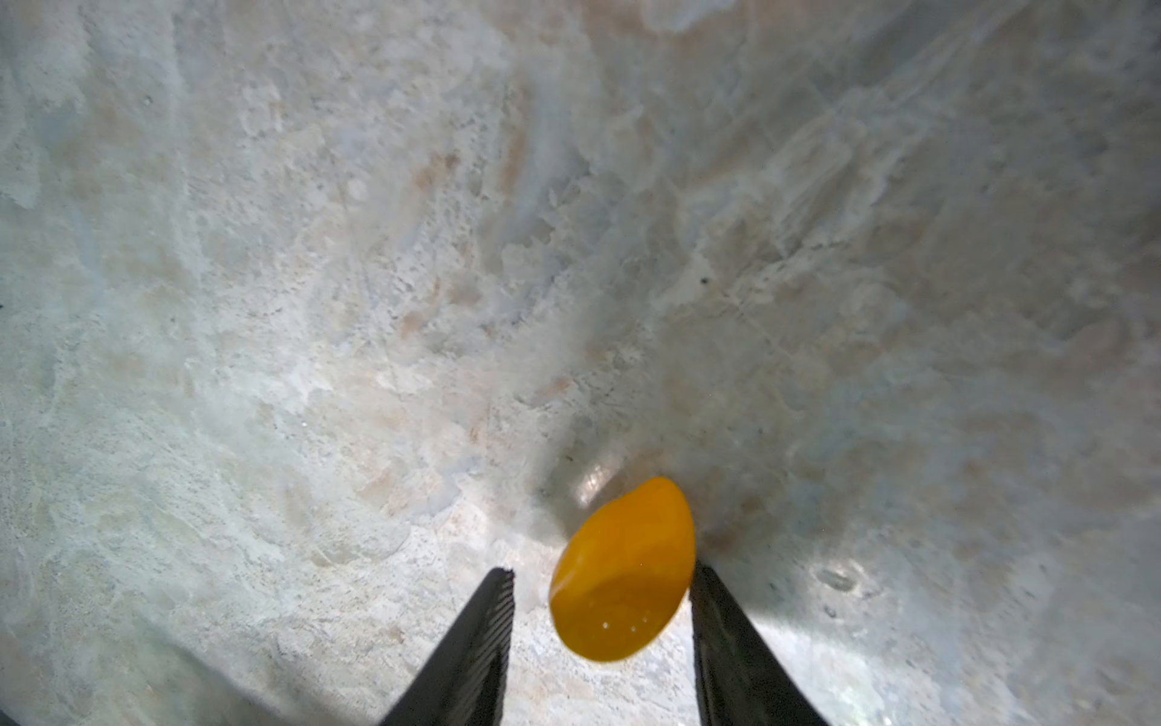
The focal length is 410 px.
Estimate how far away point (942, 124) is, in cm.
6.3
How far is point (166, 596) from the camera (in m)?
0.176
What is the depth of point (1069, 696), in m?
0.078
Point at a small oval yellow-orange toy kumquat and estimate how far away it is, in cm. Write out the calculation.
Position in the image: (623, 576)
Opposite edges: (565, 644), (686, 501)
Size in the image = √((686 - 565)² + (644 - 501)²) = 187 px
Real size ≈ 3.8 cm
Distance from the camera = focal length · real size / size in the image = 410 · 3.8 / 187 = 8.3 cm
